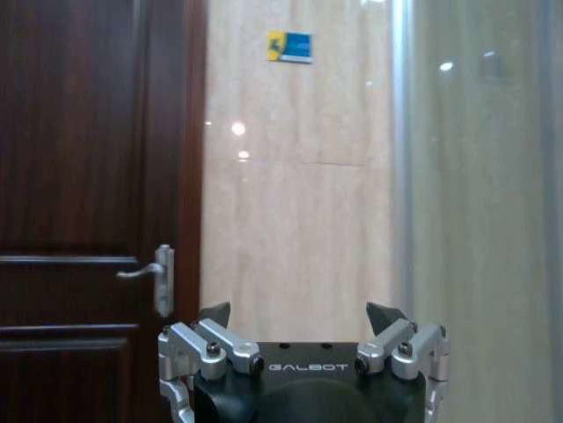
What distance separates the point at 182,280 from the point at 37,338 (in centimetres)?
43.9

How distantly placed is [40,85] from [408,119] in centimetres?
102.4

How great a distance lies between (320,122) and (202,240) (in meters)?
0.390

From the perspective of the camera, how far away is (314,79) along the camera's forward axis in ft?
2.576

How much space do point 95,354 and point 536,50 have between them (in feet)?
4.620

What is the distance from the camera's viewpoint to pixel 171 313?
789 millimetres

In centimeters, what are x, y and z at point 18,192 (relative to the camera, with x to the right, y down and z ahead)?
(-72.8, -4.9, 77.7)

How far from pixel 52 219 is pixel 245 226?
0.541 meters

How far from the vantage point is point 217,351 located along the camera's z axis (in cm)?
14.2

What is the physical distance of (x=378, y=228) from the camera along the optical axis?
2.536ft

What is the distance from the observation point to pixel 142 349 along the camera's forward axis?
781mm

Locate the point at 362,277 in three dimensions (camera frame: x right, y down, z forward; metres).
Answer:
(0.208, 0.121, 0.761)

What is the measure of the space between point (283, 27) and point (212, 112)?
0.265 metres

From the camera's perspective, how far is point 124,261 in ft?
2.585

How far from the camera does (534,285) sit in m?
0.805

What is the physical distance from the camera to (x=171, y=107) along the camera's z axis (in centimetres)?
83.1

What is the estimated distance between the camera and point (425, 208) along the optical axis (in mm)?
750

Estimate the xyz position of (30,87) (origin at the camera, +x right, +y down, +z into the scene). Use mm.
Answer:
(-714, -270, 797)
